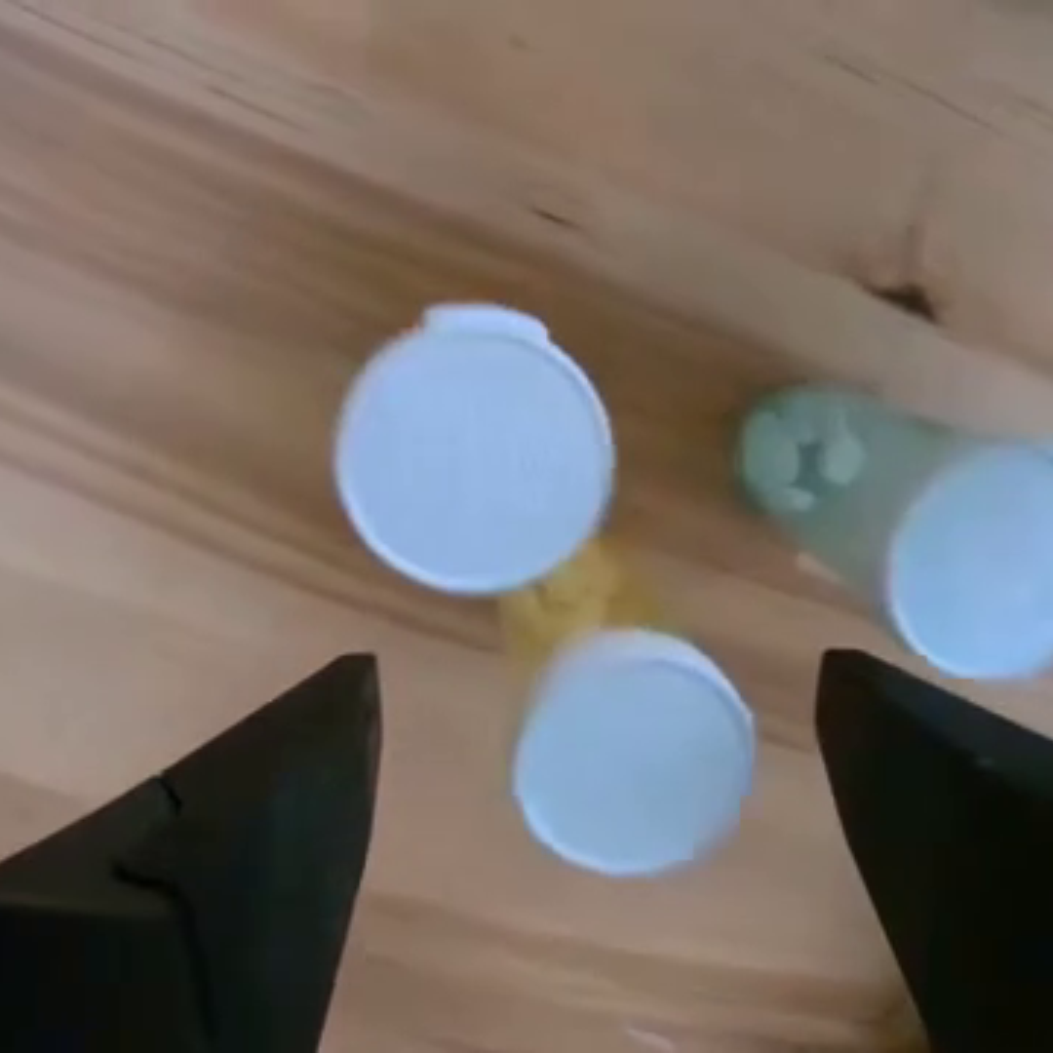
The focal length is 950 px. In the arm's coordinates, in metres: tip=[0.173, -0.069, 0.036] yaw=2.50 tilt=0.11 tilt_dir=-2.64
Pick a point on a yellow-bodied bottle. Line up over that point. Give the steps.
Yellow-bodied bottle: at (630, 744)
Going straight down, the gripper lands at: (617, 687)
Offset right in the picture ≈ 0.000 m
Offset up in the picture ≈ -0.001 m
Picture right, in the arm's axes = (cos(yaw), sin(yaw)) = (cos(2.50), sin(2.50)) = (-0.801, 0.598)
Picture up, in the arm's axes = (-sin(yaw), cos(yaw)) = (-0.598, -0.801)
Move = offset right × picture right + offset up × picture up = 0.000 × (-0.801, 0.598) + (-0.001) × (-0.598, -0.801) = (0.001, 0.001) m
Target = tip + move = (0.173, -0.069) + (0.001, 0.001) = (0.174, -0.068) m
Distance to move = √(0.001² + 0.001²) = 0.001 m
Lined up before the move (within 0.02 m)? 0.001 < 0.02, so yes
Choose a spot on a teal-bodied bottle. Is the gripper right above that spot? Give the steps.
Teal-bodied bottle: at (946, 527)
Going straight down, the gripper lands at: (617, 687)
Offset right in the picture ≈ 0.032 m
Offset up in the picture ≈ 0.021 m
Picture right, in the arm's axes = (cos(yaw), sin(yaw)) = (cos(2.50), sin(2.50)) = (-0.801, 0.598)
Picture up, in the arm's axes = (-sin(yaw), cos(yaw)) = (-0.598, -0.801)
Move = offset right × picture right + offset up × picture up = 0.032 × (-0.801, 0.598) + 0.021 × (-0.598, -0.801) = (-0.038, 0.002) m
Target = tip + move = (0.173, -0.069) + (-0.038, 0.002) = (0.135, -0.067) m
Distance to move = √((-0.038)² + 0.002²) = 0.038 m
Lined up (within 0.02 m)? 0.038 ≥ 0.02, so no
